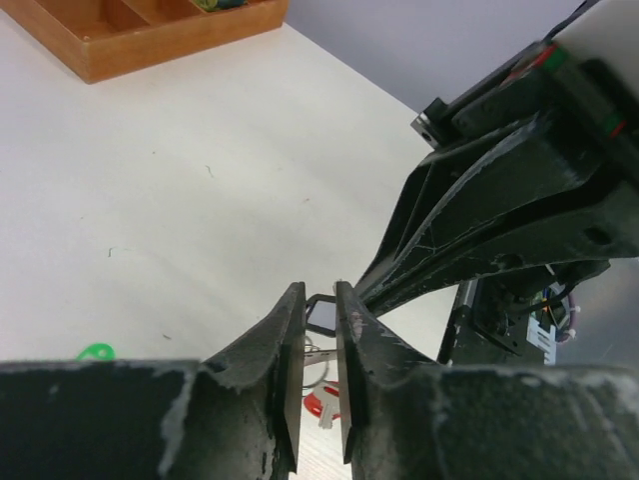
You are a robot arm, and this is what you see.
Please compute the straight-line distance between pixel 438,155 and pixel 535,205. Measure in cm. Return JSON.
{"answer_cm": 5.6}
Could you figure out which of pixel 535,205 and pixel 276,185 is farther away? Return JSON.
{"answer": "pixel 276,185"}
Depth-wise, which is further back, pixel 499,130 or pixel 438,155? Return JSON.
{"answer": "pixel 438,155"}
